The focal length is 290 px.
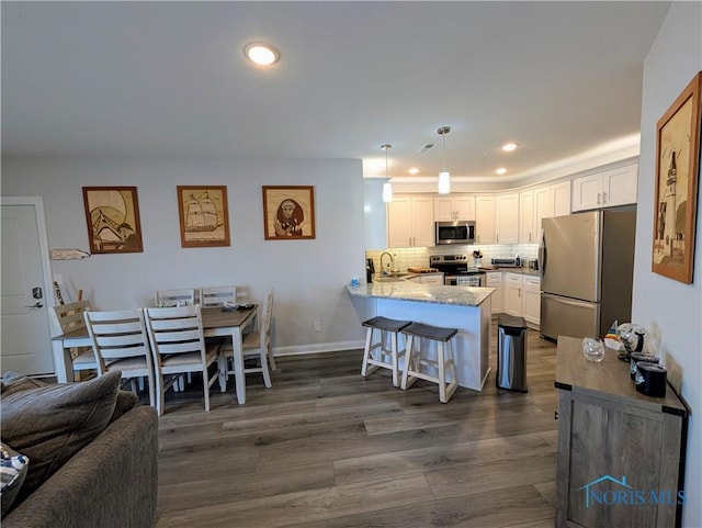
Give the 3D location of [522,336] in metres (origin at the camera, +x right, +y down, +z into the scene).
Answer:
(1.56, 0.66, 2.68)

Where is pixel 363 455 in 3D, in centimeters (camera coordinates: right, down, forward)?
(8, 127, 196)

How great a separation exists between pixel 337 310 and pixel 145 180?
2737mm

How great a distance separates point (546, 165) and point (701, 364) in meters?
4.00

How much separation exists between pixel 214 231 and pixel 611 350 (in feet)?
12.4

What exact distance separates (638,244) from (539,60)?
1.23 metres

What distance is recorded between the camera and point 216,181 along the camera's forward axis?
3.53m

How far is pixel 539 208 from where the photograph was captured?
460cm

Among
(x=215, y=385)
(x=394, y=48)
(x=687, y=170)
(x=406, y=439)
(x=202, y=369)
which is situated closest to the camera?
(x=687, y=170)

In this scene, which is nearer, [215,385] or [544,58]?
[544,58]

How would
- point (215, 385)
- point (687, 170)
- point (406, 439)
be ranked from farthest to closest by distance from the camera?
point (215, 385), point (406, 439), point (687, 170)

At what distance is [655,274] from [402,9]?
5.90ft

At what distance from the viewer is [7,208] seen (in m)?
3.19

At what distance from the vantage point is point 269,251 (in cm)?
368

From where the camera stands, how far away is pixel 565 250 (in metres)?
3.63

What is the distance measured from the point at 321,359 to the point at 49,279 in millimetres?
3189

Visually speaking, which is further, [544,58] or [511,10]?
[544,58]

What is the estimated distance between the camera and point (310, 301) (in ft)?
12.5

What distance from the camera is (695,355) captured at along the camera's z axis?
3.63ft

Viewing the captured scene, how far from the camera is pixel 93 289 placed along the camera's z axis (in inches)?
135

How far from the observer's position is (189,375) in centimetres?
312

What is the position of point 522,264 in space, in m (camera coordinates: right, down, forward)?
(3.06, 0.00, 5.25)

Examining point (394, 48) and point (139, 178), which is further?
point (139, 178)
